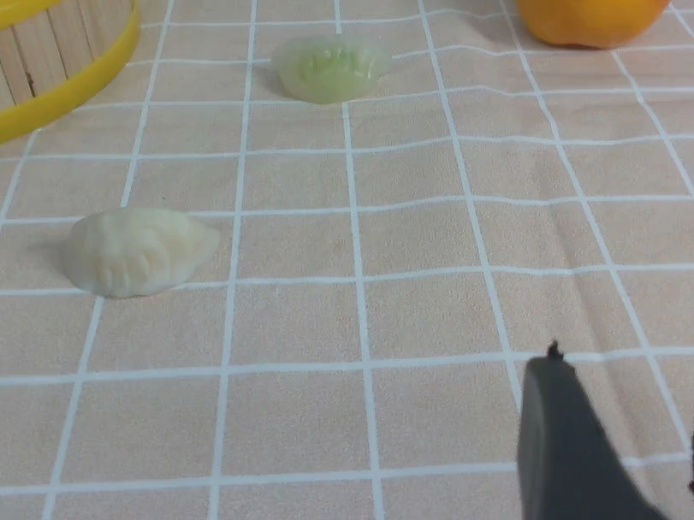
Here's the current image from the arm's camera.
Prompt: Which is closer to where the photo was taken from, the cream dumpling at (138, 251) or the green dumpling at (329, 67)?
Response: cream dumpling

Prompt: More than 0.05 m wide: is that true of the cream dumpling at (138, 251)? Write 1 for yes and 0 for no.
Response: 0

Prompt: What's the biggest dimension of the cream dumpling at (138, 251)? Report lengths in m. Digits only.
Response: 0.060

Prompt: How long is the green dumpling at (329, 67) in actual size? Report lengths in m. Digits only.
Response: 0.058

